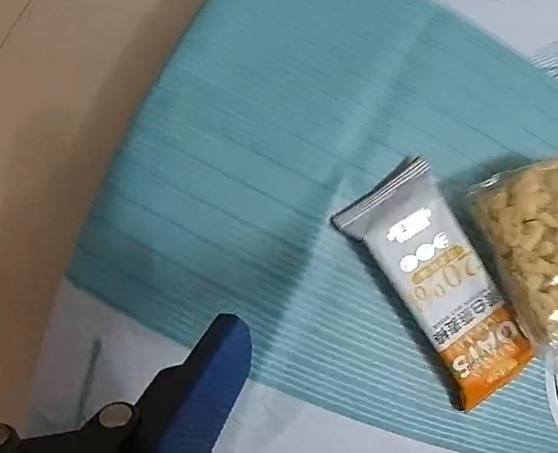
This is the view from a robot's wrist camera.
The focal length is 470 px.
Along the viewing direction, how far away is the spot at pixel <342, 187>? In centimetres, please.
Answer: 23.3 centimetres
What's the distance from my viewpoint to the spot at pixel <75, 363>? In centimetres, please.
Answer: 22.6 centimetres
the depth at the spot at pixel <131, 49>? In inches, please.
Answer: 36.4 inches
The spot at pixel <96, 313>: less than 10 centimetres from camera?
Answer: no
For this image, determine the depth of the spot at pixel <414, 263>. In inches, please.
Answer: 8.5 inches
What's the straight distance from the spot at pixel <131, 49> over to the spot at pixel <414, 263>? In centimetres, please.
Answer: 89.9 centimetres
